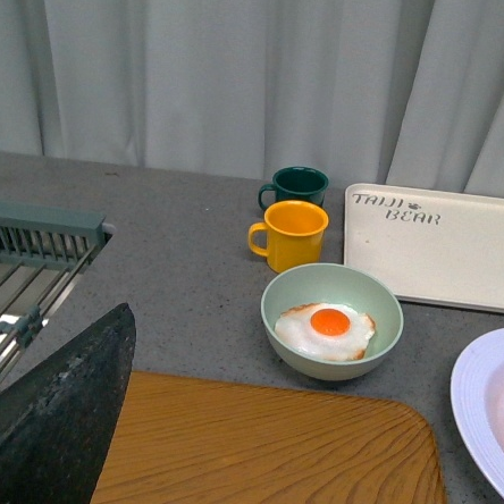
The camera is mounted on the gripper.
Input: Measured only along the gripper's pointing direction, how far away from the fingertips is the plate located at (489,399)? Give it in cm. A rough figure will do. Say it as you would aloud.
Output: Nineteen centimetres
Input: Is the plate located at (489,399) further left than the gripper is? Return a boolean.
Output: False
